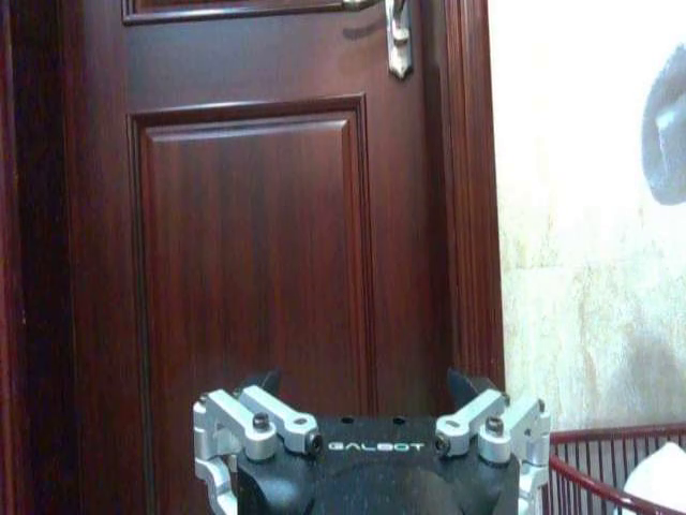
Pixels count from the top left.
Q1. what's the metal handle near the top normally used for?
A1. opening and closing the door

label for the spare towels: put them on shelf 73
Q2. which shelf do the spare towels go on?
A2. shelf 73

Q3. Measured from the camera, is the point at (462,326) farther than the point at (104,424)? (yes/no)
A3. No

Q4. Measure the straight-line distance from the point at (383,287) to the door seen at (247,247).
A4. 26.5 cm

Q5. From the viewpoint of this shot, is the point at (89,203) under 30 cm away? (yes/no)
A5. No

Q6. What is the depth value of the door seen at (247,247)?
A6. 65.8 cm

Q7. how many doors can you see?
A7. there's just one door.

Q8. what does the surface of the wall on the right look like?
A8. it's a pale beige with a mottled, stone-like pattern.

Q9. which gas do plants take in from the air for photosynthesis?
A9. carbon dioxide

